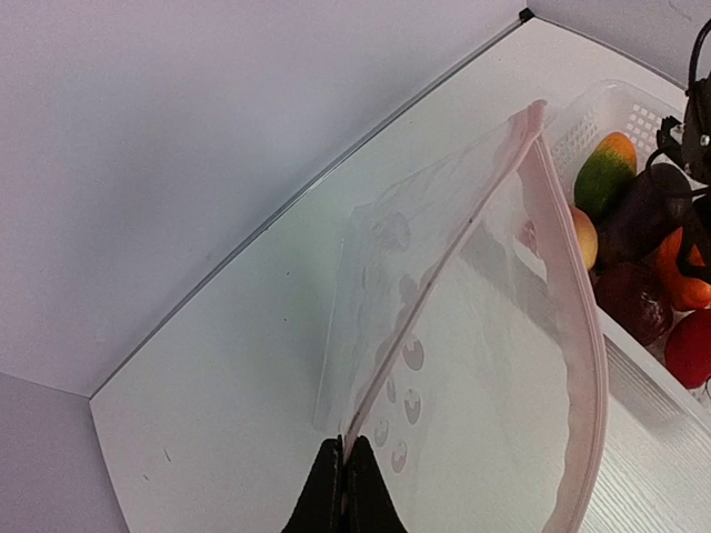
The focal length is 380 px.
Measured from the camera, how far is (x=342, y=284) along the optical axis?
1.537 ft

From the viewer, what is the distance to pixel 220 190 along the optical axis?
0.501 m

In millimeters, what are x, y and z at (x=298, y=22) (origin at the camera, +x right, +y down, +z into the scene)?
(-57, -292, 400)

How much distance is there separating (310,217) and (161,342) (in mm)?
311

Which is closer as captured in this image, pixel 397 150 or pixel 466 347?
pixel 466 347

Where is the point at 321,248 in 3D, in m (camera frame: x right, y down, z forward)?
(-0.031, -0.016, 0.502)

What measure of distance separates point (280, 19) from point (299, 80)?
90 millimetres

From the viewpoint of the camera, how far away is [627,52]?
44.4 centimetres

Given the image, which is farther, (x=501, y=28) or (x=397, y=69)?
(x=501, y=28)

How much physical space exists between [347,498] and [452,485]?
339 millimetres

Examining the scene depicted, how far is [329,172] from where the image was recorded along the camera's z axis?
1.837 ft

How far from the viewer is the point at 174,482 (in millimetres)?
431

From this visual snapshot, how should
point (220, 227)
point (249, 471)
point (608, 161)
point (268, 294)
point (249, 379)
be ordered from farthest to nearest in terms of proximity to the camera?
1. point (220, 227)
2. point (268, 294)
3. point (249, 379)
4. point (249, 471)
5. point (608, 161)

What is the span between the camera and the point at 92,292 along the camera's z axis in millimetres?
470

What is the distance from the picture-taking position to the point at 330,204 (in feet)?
1.732

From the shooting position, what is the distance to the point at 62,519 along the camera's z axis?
1.135ft

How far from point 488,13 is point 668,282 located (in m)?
0.534
